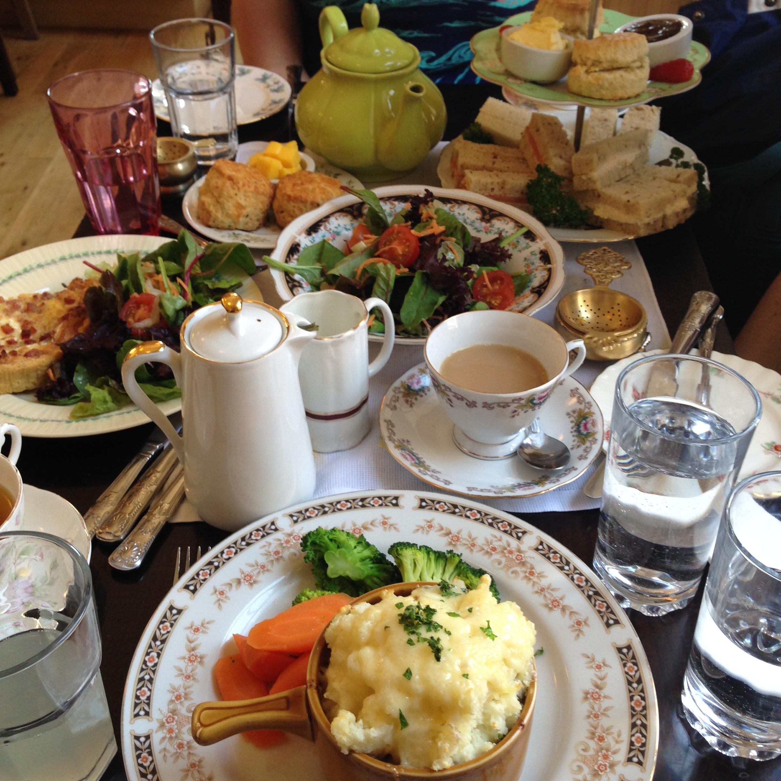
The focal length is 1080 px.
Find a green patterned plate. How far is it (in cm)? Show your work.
Location: (558, 88)
Opposite edges: (472, 63), (701, 77)
Size in the image = sqrt((701 - 472)^2 + (77 - 63)^2) = 229 px
Actual size ≈ 19.2 cm
Distance = focal length * actual size / size in the image = 1080 * 19.2 / 229 = 90.6 cm
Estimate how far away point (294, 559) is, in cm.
66.7
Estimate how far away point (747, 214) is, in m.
1.140
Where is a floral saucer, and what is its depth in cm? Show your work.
Location: (470, 474)
Opposite edges: (381, 432), (598, 449)
Size in the image = sqrt((598 - 381)^2 + (449 - 432)^2) = 218 px
Actual size ≈ 15.1 cm
Distance = focal length * actual size / size in the image = 1080 * 15.1 / 218 = 74.8 cm
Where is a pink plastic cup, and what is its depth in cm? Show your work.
Location: (111, 147)
Opposite edges: (91, 71), (134, 232)
Size in the image = sqrt((134 - 91)^2 + (232 - 71)^2) = 167 px
Actual size ≈ 14.2 cm
Distance = focal length * actual size / size in the image = 1080 * 14.2 / 167 = 91.8 cm
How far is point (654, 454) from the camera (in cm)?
64.5
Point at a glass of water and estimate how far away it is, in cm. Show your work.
Location: (668, 475)
Opposite edges: (638, 608), (699, 358)
Size in the image = sqrt((699 - 638)^2 + (608 - 358)^2) = 257 px
Actual size ≈ 15.6 cm
Distance = focal length * actual size / size in the image = 1080 * 15.6 / 257 = 65.6 cm
